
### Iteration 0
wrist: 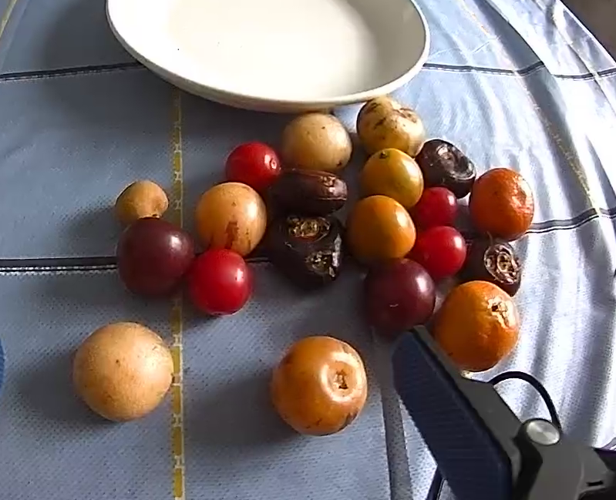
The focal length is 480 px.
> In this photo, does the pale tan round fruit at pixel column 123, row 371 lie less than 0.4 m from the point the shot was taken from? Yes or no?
yes

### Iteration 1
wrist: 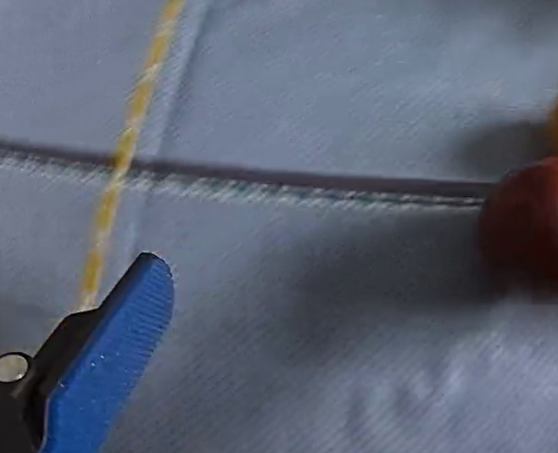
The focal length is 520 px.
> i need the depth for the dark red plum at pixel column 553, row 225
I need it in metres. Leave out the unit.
0.115

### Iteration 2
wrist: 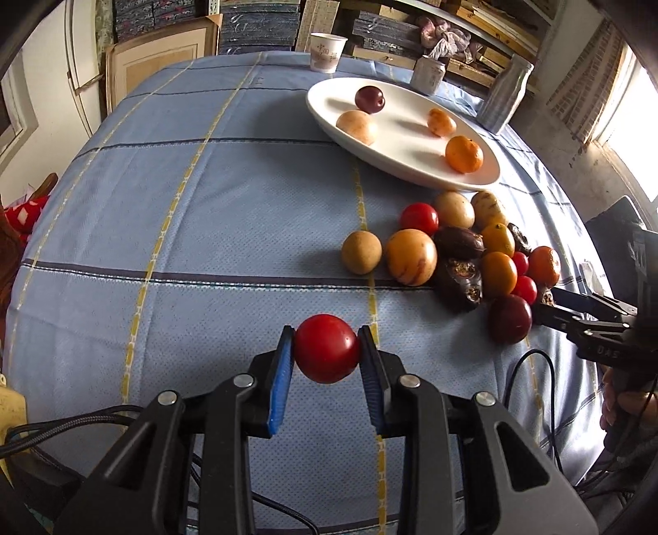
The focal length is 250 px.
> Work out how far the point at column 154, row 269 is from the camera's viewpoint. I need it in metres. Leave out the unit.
0.149
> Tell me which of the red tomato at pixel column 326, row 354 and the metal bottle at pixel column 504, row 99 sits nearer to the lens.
red tomato

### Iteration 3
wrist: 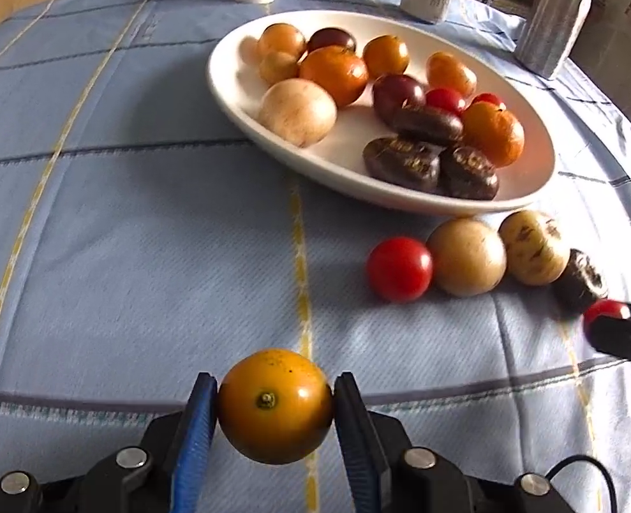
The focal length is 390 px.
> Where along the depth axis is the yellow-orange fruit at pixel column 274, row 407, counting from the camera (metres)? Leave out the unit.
0.101

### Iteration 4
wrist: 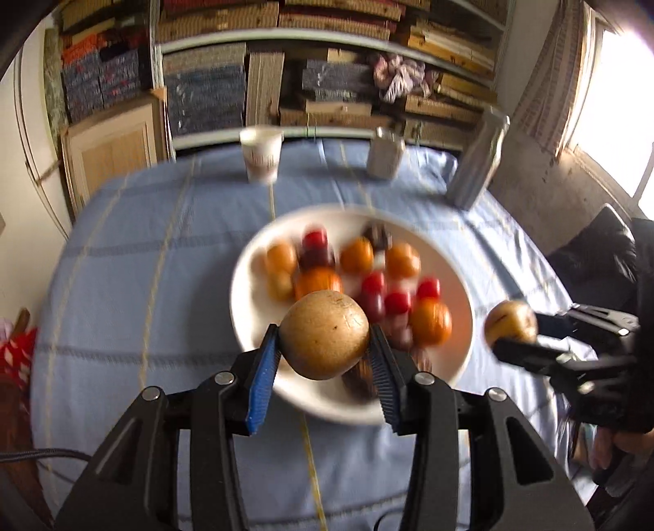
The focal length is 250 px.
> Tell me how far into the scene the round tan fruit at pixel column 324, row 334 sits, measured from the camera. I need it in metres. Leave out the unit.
0.103
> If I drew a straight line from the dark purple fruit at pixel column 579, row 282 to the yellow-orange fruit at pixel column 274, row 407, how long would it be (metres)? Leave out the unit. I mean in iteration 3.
0.192
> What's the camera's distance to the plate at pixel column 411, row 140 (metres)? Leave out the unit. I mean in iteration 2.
0.272
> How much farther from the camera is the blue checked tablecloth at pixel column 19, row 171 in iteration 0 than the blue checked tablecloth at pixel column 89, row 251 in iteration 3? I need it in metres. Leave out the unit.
0.076
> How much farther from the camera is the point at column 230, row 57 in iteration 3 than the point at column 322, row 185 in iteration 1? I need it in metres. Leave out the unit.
0.098
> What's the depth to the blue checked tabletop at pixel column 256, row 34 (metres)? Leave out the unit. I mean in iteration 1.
0.178
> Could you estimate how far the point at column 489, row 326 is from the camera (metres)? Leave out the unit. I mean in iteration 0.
0.223
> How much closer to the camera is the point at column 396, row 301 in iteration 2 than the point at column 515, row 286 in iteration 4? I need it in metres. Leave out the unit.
0.141
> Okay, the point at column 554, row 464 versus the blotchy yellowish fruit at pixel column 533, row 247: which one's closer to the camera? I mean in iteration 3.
point at column 554, row 464
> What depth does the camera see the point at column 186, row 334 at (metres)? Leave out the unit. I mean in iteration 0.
0.231
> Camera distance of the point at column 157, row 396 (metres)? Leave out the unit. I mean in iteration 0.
0.196
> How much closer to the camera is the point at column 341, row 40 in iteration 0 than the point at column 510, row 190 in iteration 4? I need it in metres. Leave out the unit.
0.877
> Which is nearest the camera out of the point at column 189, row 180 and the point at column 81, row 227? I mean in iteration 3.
point at column 81, row 227
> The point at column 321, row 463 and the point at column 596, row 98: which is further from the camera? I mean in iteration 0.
point at column 596, row 98
